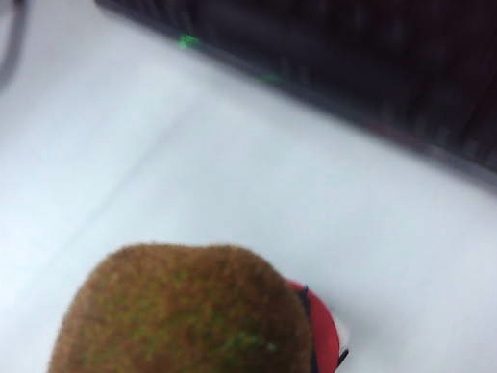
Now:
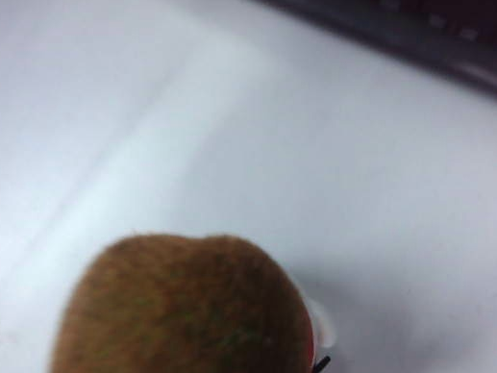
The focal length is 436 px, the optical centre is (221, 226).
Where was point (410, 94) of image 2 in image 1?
[401, 167]
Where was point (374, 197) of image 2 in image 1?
[375, 242]
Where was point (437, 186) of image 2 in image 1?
[422, 236]
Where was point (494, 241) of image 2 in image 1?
[464, 279]
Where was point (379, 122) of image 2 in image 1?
[378, 186]
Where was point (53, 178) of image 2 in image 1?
[119, 216]
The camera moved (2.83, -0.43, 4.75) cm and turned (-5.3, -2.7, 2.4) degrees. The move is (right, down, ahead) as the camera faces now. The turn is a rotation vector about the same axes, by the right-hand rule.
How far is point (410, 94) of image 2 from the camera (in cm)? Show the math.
In image 1: (401, 167)
Lens distortion: small
Without the rotation = (401, 167) rotated by (5.3, 2.7, -2.4) degrees = (425, 115)
Disparity in y = 115 - 94 = 21 px
Pixels from centre = 115 - 226 = -111 px
Depth = (focal length * move down - pixels from centre * move ahead) / disparity = (436 * (-0.43) - (-111) * 4.75) / 21 = (-187.48 - (-527.25)) / 21 = 339.77 / 21 = 16.2 cm
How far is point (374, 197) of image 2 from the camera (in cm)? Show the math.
In image 1: (375, 242)
Lens distortion: small
Without the rotation = (375, 242) rotated by (5.3, 2.7, -2.4) degrees = (398, 195)
Disparity in x = 398 - 374 = 24 px
Pixels from centre = 398 - 221 = 177 px
Depth = (focal length * move right - pixels from centre * move ahead) / disparity = (436 * 2.83 - 177 * 4.75) / 24 = (1233.88 - 840.75) / 24 = 393.13 / 24 = 16.4 cm
